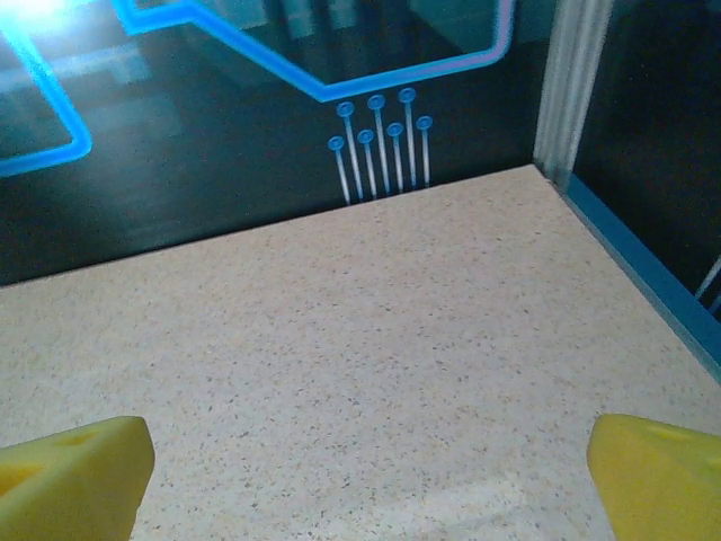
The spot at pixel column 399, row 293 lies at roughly 47 cm from the camera.
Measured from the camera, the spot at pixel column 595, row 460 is 9 cm away.
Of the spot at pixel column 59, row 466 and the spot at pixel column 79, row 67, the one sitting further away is the spot at pixel column 79, row 67.
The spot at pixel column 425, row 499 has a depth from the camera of 33 cm.
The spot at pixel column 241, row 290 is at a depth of 51 cm.
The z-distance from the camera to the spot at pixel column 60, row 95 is 44 cm.
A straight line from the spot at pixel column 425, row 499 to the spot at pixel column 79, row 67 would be 50 cm long.
